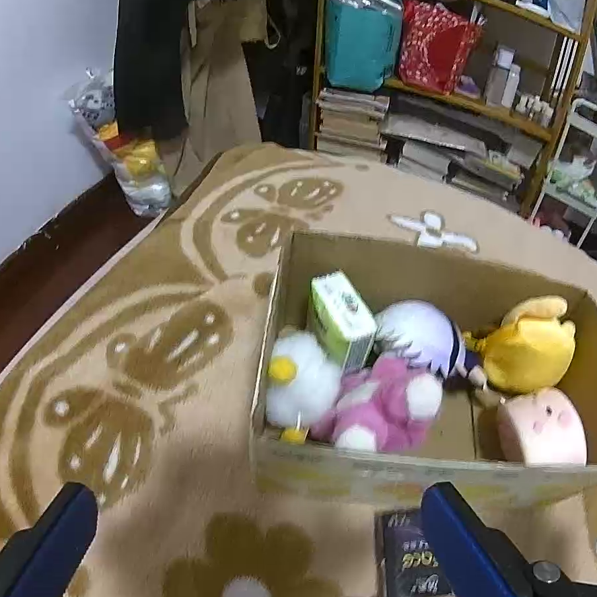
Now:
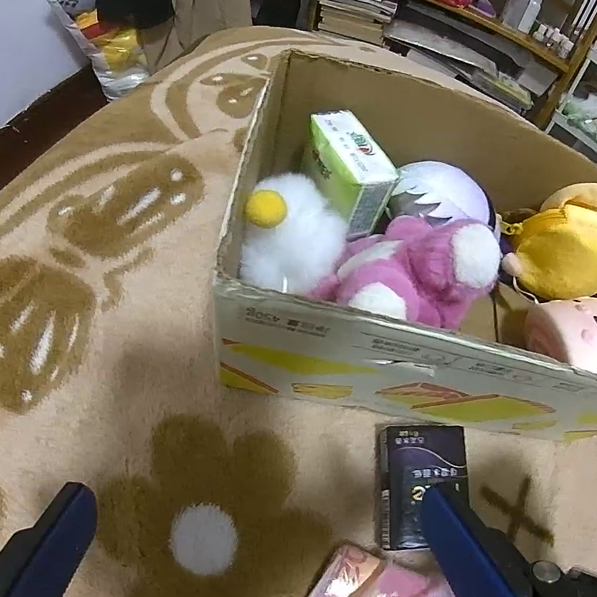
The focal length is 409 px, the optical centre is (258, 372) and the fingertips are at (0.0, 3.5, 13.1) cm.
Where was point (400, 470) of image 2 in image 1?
[393, 544]
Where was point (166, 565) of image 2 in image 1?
out of view
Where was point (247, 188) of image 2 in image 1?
[268, 357]
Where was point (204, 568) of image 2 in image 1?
out of view
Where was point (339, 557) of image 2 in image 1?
out of view
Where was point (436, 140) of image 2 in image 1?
[410, 281]
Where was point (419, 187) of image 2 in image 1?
[395, 331]
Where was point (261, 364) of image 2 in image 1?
[284, 476]
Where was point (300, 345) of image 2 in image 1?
[307, 468]
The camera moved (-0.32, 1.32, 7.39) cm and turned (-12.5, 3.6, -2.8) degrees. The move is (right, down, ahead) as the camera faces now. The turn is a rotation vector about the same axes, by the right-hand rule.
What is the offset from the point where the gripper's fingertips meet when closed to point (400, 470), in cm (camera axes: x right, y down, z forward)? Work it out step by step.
Match in image 1: (393, 544)
Lens distortion: too large to triangulate
Estimated depth ≈ 18.7 cm
Right of the camera ≈ 6.9 cm
Down from the camera ≈ 4.8 cm
Offset = (right, down, depth) - fingertips = (6.9, 4.8, 18.7) - (0.0, 3.5, 13.1) = (6.9, 1.3, 5.6) cm
Would closing now pinch that exact spot? no
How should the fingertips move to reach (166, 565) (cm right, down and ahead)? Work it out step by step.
Match in image 1: out of view, so can't triangulate
Estimated depth ≈ 17.5 cm
Right of the camera ≈ -4.4 cm
Down from the camera ≈ 9.2 cm
Offset = (right, down, depth) - fingertips = (-4.4, 9.2, 17.5) - (0.0, 3.5, 13.1) = (-4.4, 5.7, 4.4) cm
Would closing now pinch that exact spot? no
